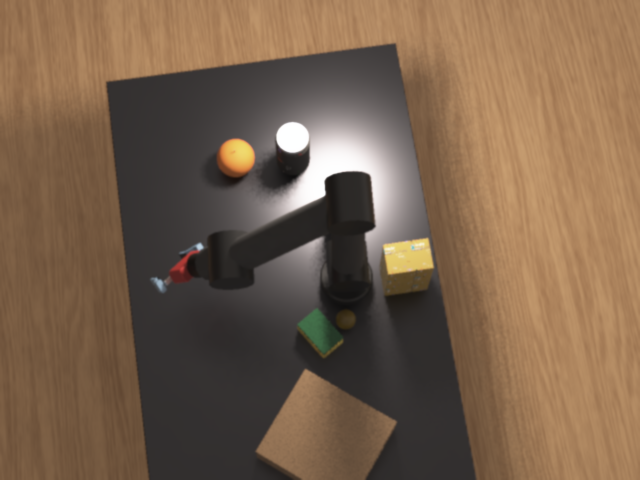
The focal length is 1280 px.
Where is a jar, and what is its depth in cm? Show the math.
Position in the image: (292, 148)
Edge pixels: (276, 149), (309, 149)
Size in the image = 309 - 276 = 33 px
Physical size ≈ 7.2 cm
Distance from the camera = focal length · physical size / size in the image = 1280 · 7.2 / 33 = 279.3 cm
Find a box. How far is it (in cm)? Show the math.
Position in the image: (324, 434)
Edge pixels: (279, 412), (372, 466)
Size in the image = √((372 - 279)² + (466 - 412)²) = 108 px
Physical size ≈ 22.0 cm
Distance from the camera = focal length · physical size / size in the image = 1280 · 22.0 / 108 = 260.7 cm
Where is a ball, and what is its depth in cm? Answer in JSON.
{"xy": [345, 319], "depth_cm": 276.5}
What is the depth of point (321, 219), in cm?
235.0
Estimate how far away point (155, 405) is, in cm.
274.9
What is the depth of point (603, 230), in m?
3.55
